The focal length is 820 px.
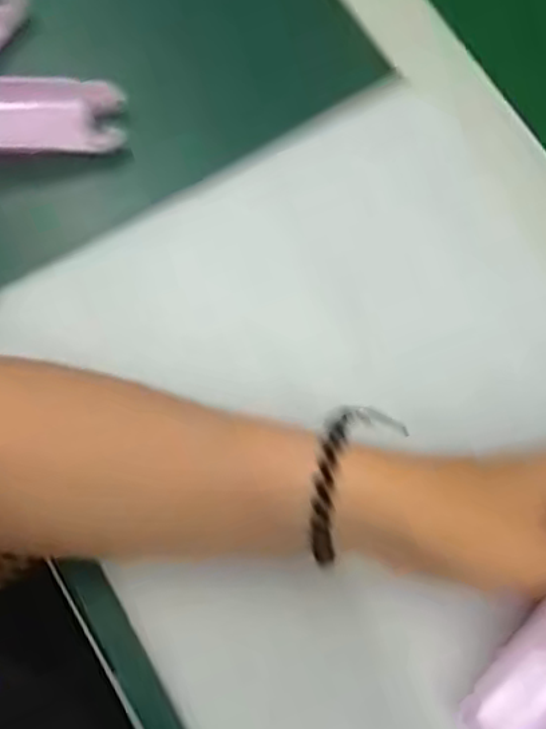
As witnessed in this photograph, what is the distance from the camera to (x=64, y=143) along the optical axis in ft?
1.590

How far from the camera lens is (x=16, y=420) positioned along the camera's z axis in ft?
1.113

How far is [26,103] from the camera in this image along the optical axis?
0.493m

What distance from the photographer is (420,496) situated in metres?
0.322

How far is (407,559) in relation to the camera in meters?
0.333

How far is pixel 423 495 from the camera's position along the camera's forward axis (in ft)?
1.057
